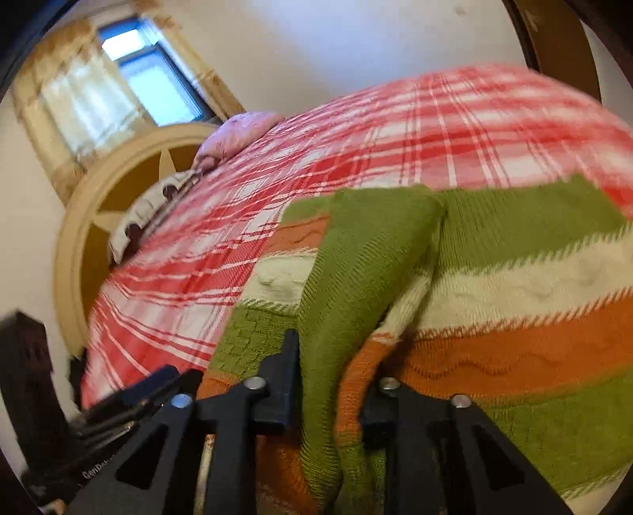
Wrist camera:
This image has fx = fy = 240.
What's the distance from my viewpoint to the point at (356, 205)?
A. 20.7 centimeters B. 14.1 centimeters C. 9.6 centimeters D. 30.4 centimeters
B
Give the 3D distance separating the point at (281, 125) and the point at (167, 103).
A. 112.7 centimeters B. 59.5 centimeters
A
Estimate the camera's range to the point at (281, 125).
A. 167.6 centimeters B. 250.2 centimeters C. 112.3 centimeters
C
